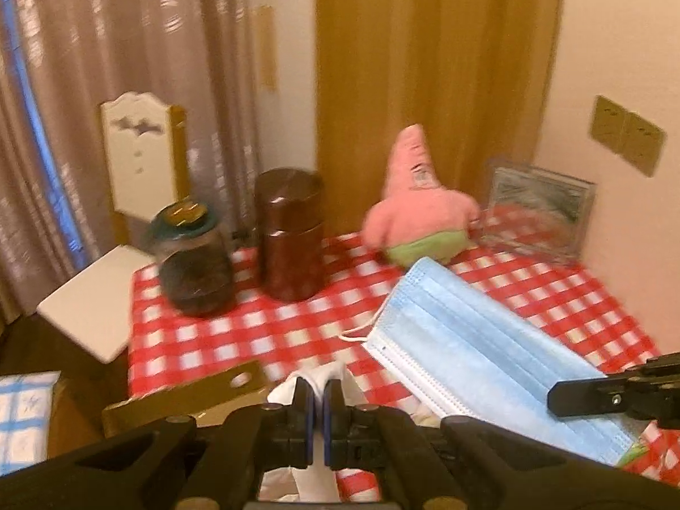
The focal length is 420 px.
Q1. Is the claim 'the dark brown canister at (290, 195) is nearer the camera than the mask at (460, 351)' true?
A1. No.

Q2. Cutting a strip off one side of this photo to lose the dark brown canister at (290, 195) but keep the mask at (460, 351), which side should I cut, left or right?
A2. Left.

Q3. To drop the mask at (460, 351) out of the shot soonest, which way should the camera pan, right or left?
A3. Left.

